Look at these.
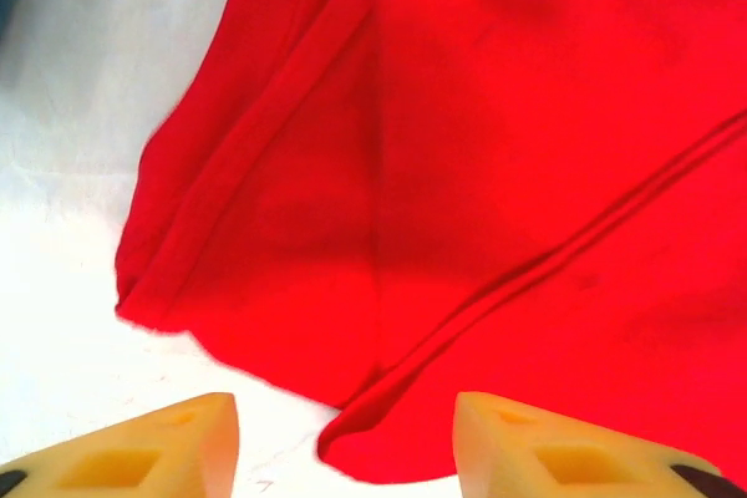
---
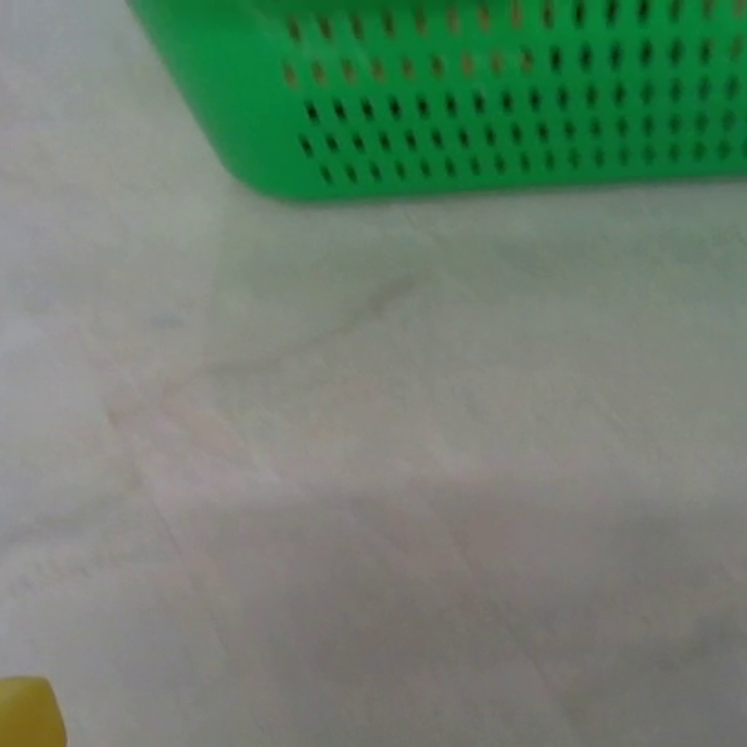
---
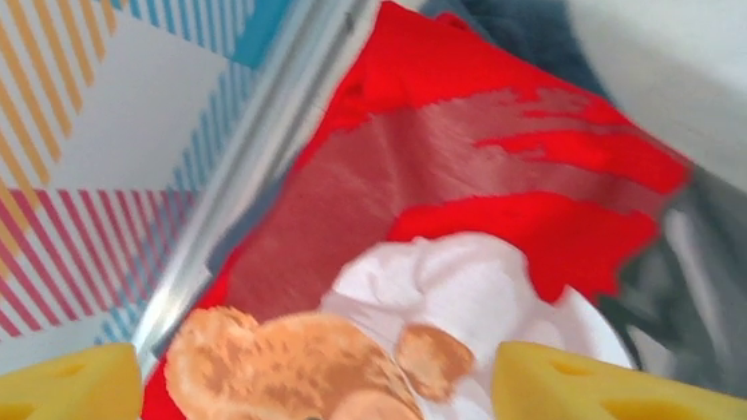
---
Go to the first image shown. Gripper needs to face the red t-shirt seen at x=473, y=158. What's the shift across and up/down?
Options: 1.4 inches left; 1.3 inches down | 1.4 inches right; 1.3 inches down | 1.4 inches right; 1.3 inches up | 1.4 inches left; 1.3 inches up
1.4 inches right; 1.3 inches up

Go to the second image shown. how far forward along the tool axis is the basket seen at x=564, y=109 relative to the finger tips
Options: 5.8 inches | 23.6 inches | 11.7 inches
5.8 inches

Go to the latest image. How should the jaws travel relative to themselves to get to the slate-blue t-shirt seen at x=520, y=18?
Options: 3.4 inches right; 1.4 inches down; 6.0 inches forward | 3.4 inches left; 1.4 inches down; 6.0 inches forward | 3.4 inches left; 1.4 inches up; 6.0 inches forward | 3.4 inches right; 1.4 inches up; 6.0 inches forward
3.4 inches right; 1.4 inches up; 6.0 inches forward

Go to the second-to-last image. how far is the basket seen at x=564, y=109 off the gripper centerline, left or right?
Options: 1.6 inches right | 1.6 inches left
1.6 inches right

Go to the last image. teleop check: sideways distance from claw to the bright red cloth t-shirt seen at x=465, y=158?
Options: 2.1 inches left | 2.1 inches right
2.1 inches right

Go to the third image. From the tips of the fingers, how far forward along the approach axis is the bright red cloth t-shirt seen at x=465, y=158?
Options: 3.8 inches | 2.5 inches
3.8 inches

